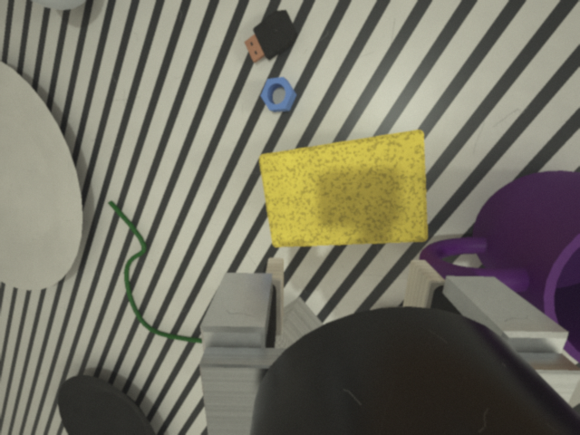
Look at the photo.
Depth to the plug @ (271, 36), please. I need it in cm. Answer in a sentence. The distance from the camera to the plug @ (271, 36) is 17.1 cm.
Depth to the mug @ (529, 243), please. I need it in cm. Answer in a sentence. The distance from the camera to the mug @ (529, 243) is 11.2 cm.
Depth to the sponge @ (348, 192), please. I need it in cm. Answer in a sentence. The distance from the camera to the sponge @ (348, 192) is 15.5 cm.
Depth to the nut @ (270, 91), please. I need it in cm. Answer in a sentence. The distance from the camera to the nut @ (270, 91) is 18.1 cm.
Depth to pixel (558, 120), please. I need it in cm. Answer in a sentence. The distance from the camera to pixel (558, 120) is 14.6 cm.
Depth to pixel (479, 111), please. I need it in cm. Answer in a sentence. The distance from the camera to pixel (479, 111) is 15.5 cm.
